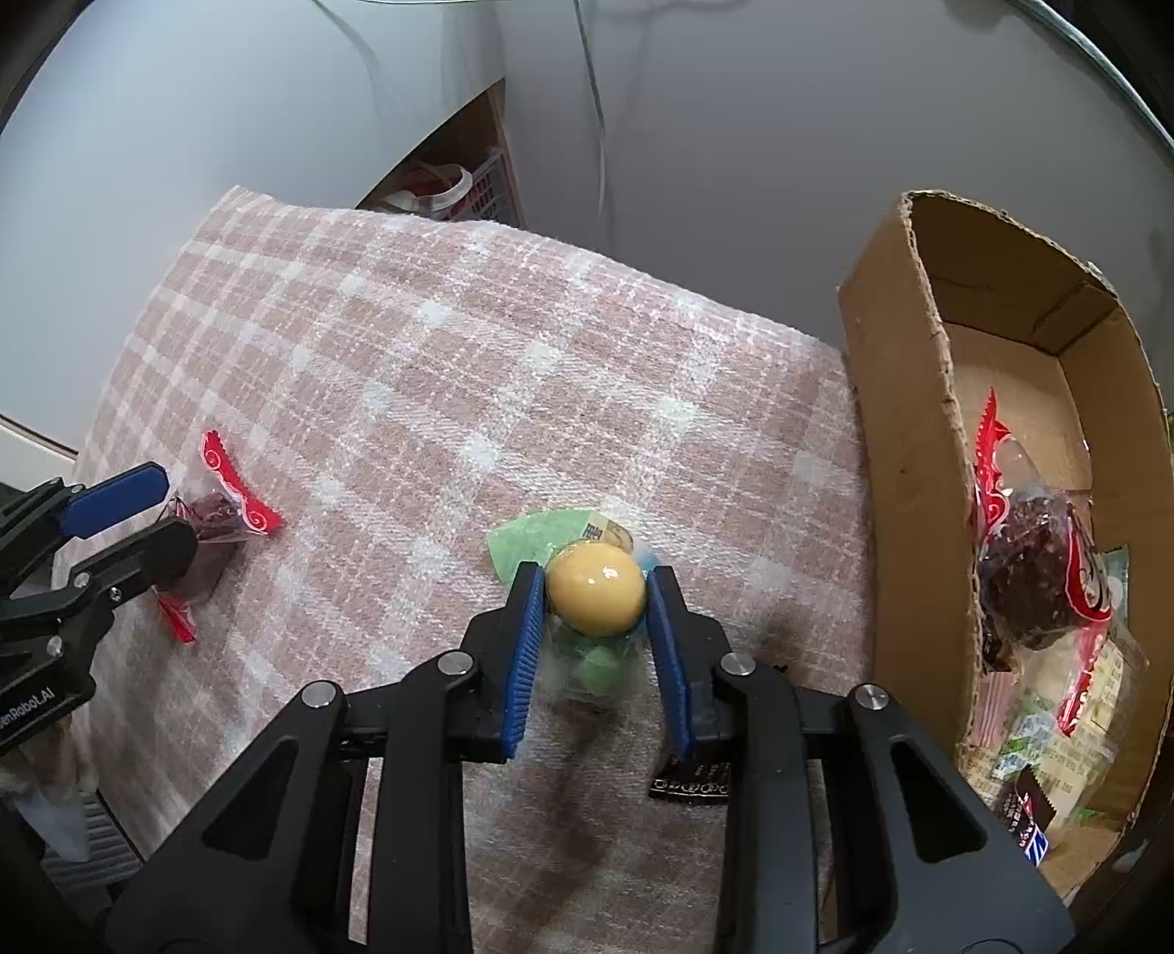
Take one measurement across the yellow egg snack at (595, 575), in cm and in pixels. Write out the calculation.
Physical span ≈ 2.6 cm
Edges: (595, 540), (595, 637)
Apparent span = 637 − 540 = 97 px
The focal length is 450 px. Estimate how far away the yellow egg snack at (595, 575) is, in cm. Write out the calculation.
Distance = focal length × physical span ÷ apparent span = 450 × 2.6 ÷ 97 = 12.1 cm
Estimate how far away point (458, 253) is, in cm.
16.4
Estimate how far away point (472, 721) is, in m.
0.066
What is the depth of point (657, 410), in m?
0.142
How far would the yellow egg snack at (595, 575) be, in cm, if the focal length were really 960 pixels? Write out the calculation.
Distance = focal length × physical span ÷ apparent span = 960 × 2.6 ÷ 97 = 25.7 cm
